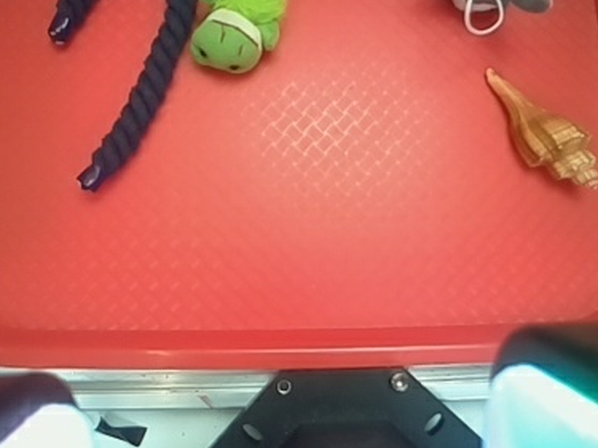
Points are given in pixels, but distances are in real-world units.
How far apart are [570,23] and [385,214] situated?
6.46 inches

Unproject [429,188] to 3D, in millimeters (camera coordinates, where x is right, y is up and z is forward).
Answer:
(74, 20, 298)

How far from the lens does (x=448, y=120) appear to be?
300mm

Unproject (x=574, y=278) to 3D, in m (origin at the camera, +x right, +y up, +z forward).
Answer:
(0.158, -0.031, 0.298)

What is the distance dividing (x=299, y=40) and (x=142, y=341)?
0.621 ft

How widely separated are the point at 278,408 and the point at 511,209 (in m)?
0.169

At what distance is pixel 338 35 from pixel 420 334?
6.89 inches

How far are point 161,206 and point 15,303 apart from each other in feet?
0.320

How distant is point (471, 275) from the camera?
0.975 feet

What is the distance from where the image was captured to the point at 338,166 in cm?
29.7

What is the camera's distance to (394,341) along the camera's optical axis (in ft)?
0.933

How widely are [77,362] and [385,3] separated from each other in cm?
26.3

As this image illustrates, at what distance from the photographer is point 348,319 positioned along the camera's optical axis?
0.965 feet

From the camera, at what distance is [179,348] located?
0.278m

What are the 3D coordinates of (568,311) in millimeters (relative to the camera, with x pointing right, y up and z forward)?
(153, -50, 298)

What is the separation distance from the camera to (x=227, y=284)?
11.52 inches

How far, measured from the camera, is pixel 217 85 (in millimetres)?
297

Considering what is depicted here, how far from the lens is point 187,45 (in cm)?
29.7
